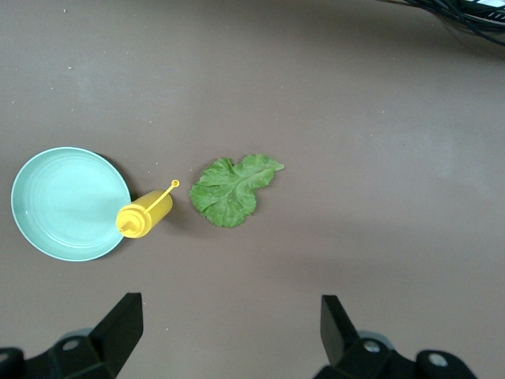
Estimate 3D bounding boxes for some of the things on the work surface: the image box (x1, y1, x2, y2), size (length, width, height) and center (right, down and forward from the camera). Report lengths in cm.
yellow squeeze bottle: [116, 180, 179, 238]; [7.4, 4.5, 15.3]; [-14.5, 2.4, 47.2] cm
green leaf: [189, 155, 284, 228]; [15.3, 10.8, 1.5]; [-3.5, -0.8, 54.3] cm

